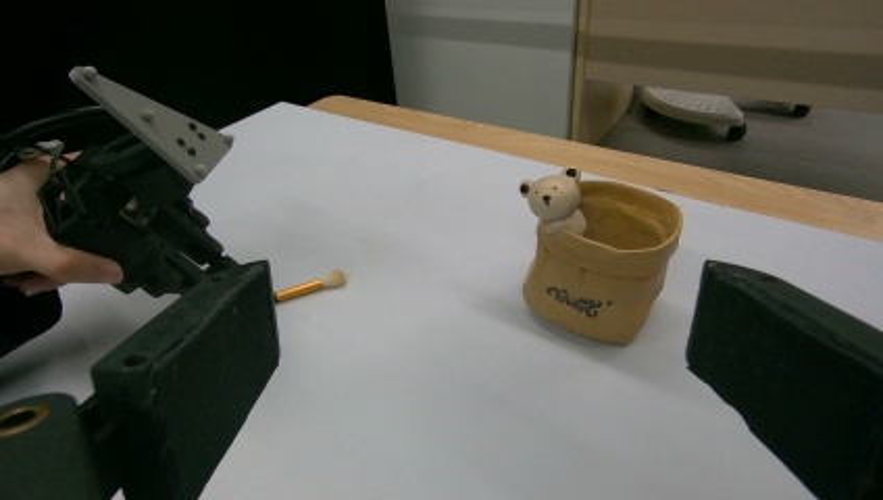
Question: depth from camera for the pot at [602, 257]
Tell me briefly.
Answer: Along the camera's viewing axis, the pot at [602, 257] is 23.7 centimeters out.

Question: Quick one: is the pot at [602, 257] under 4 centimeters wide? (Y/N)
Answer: N.

